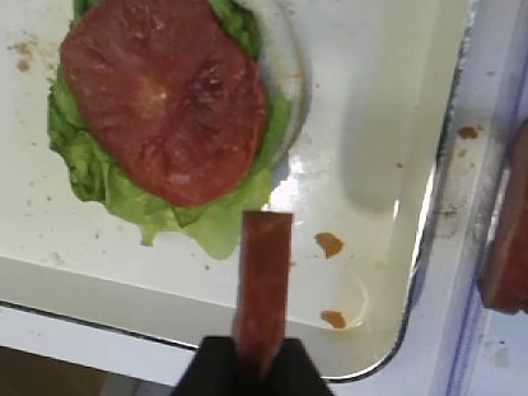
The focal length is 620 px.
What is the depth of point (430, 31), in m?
0.219
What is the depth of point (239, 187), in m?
0.233
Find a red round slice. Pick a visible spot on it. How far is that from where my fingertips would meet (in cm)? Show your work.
Where the fingertips would meet: pixel (253, 386), depth ~ 11.9 cm
Red round slice: pixel (169, 94), depth ~ 21.8 cm
Forward = object depth - fingertip depth = 21.8 - 11.9 = 9.9 cm
Right of the fingertips ~ -2.9 cm
Down from the fingertips ~ -7.5 cm
Total distance = sqrt(forward**2 + right**2 + down**2) = sqrt(9.9**2 + (-2.9)**2 + (-7.5)**2) = 12.8 cm
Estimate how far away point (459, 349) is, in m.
0.256
